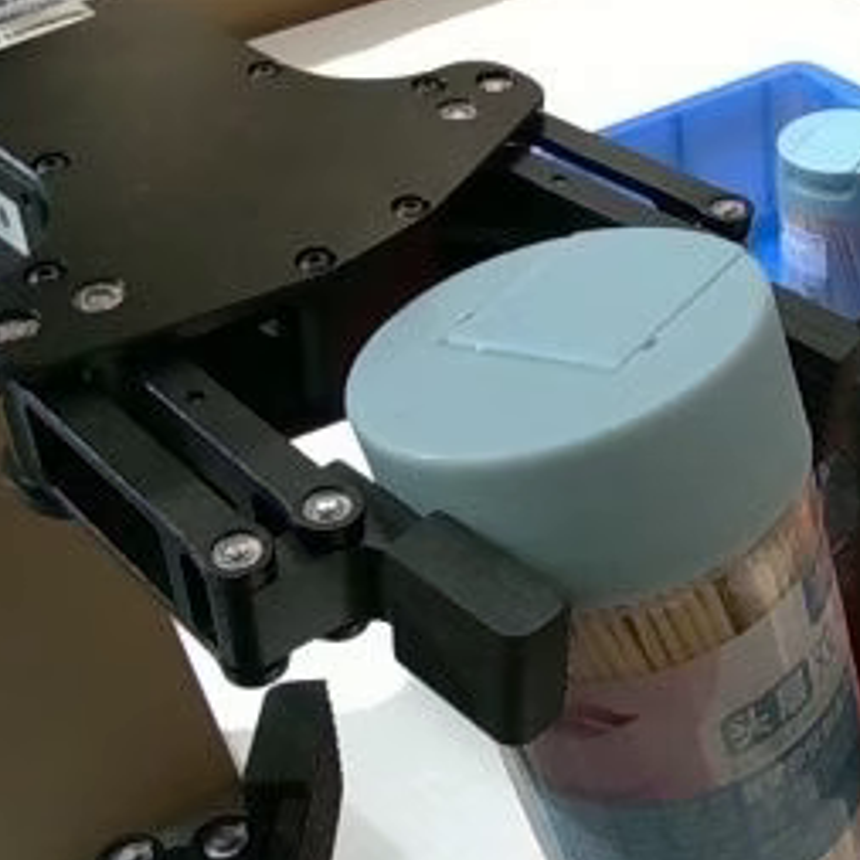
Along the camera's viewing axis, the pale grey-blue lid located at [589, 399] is 131 millimeters out.
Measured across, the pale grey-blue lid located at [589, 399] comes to 44 millimeters.
